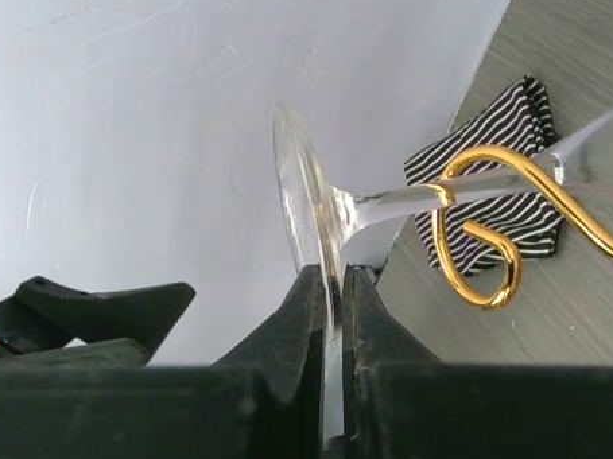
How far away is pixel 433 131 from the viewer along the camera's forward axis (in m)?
0.685

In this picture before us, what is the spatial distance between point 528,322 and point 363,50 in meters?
0.342

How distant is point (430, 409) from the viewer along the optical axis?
33 mm

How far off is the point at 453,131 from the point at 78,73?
0.407m

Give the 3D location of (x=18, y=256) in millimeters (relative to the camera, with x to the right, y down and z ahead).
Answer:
(-346, 32, 659)

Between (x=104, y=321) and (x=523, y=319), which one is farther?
(x=523, y=319)

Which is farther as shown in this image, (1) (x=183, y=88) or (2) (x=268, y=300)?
(2) (x=268, y=300)

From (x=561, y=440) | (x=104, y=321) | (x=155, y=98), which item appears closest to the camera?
(x=561, y=440)

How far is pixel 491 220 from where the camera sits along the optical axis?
51.1cm

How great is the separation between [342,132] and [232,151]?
137 millimetres

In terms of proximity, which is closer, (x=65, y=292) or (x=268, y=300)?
(x=65, y=292)

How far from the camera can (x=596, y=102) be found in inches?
16.56

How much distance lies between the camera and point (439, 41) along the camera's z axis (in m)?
0.604

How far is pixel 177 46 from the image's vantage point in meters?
0.545

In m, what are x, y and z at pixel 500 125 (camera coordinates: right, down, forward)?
(0.189, -0.101, 0.501)

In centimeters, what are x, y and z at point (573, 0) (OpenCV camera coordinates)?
(23.8, -20.5, 44.9)

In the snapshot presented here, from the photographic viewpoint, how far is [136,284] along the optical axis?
0.734 meters

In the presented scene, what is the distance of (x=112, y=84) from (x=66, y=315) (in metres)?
0.280

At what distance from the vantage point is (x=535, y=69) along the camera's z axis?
0.486m

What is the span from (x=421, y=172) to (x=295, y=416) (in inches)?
23.54

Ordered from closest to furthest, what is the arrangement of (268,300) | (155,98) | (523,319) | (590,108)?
(590,108) < (523,319) < (155,98) < (268,300)

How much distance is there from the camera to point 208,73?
0.571 metres

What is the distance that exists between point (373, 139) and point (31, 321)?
44.6cm
